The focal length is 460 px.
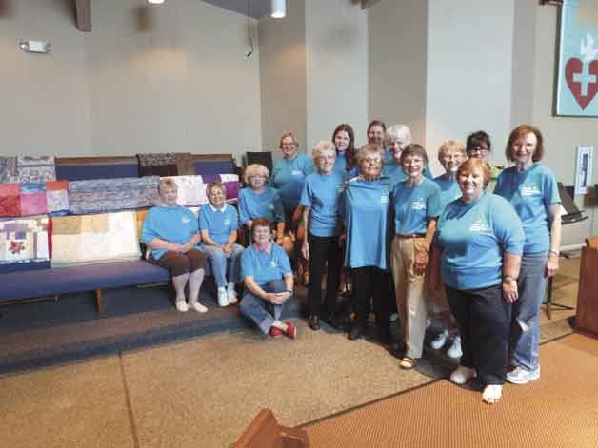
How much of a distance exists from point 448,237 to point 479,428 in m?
0.87

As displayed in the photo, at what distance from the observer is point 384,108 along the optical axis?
521 centimetres

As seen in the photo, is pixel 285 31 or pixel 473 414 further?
pixel 285 31

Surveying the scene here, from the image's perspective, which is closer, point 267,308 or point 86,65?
point 267,308

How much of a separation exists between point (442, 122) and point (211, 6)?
3.54m

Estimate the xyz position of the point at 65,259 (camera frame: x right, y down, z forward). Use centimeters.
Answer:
(-181, 27, 353)

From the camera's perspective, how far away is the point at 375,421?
6.91 feet

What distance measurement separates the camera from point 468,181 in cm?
215

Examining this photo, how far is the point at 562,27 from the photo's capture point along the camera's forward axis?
17.0 feet

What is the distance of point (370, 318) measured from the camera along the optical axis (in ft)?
11.1

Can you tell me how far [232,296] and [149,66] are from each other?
3.76 metres

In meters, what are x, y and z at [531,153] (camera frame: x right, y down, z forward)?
(1.18, -0.36, 2.30)

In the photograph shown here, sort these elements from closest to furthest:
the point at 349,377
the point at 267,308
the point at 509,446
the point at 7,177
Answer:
the point at 509,446 → the point at 349,377 → the point at 267,308 → the point at 7,177

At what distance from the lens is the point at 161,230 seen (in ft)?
11.3

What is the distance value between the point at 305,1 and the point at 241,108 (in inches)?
69.0

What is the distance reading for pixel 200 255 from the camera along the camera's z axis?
3287mm

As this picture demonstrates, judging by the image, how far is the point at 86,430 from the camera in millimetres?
2078

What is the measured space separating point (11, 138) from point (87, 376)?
3740 mm

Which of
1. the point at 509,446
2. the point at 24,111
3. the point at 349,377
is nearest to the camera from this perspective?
the point at 509,446

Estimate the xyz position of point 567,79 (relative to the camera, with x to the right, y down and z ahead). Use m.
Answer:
(3.12, -1.69, 5.32)

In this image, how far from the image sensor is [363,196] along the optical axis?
9.00 ft

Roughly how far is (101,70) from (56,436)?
4.68 meters

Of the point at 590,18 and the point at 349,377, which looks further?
the point at 590,18
